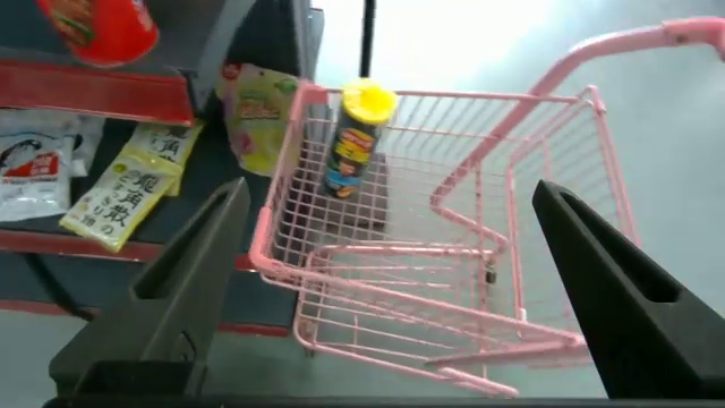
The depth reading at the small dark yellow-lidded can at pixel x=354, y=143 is 491 mm.
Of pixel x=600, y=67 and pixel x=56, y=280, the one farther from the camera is pixel x=600, y=67.
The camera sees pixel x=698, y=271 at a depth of 1332 mm.
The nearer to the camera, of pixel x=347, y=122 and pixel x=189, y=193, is pixel x=347, y=122.
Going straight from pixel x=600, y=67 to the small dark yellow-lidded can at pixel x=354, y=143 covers 1805 mm.
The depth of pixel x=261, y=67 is 642 mm.
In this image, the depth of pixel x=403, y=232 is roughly 1284 mm.
